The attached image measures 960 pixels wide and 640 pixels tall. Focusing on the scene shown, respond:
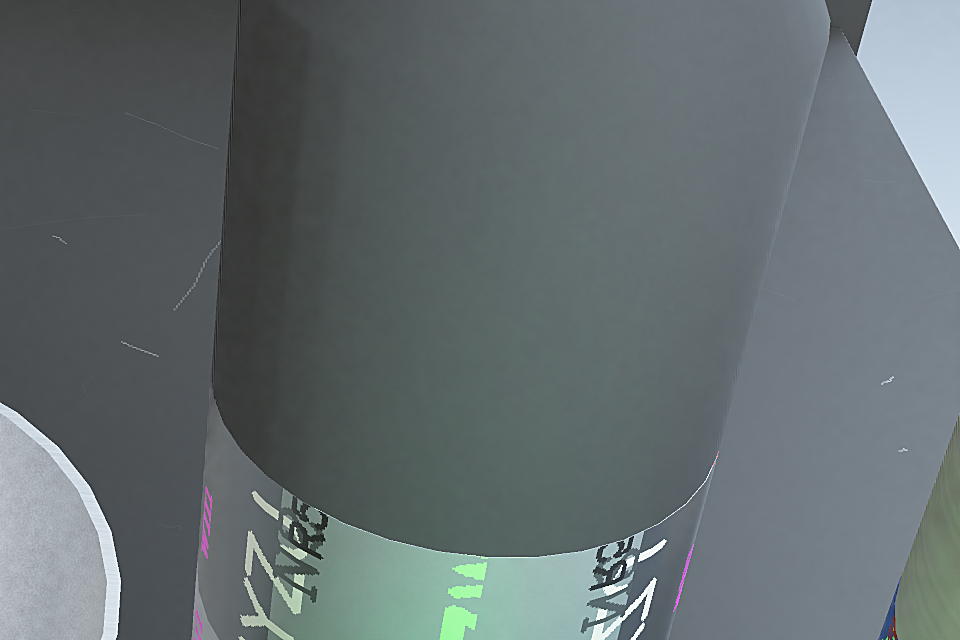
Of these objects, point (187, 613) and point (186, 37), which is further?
point (186, 37)

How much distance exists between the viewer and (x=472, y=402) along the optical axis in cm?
26.8

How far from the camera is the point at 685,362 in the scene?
0.276 meters

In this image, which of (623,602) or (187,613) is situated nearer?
(623,602)

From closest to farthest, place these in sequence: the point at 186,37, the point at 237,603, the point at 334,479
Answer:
1. the point at 334,479
2. the point at 237,603
3. the point at 186,37

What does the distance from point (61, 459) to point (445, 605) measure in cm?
17.7

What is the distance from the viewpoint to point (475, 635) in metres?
0.293

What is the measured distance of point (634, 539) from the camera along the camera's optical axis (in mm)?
294

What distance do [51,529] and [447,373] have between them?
202 mm

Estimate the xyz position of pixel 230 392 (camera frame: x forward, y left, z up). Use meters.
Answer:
(0.297, 0.040, -0.012)

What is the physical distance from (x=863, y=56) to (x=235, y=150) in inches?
85.10

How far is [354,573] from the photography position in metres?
0.290

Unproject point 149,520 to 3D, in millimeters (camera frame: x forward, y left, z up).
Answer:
(512, 91, -55)

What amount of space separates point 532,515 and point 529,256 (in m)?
0.047

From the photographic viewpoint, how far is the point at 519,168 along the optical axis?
24.6 centimetres

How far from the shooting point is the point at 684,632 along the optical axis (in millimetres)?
505

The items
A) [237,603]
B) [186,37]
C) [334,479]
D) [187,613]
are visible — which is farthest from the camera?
[186,37]

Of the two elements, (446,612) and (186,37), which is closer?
(446,612)

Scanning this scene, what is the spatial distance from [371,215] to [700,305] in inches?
2.00

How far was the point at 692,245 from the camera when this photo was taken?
261 millimetres

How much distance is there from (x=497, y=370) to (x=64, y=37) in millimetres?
519

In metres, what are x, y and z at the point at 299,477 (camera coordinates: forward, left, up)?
(0.287, 0.028, -0.024)

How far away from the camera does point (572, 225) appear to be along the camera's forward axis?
9.90 inches
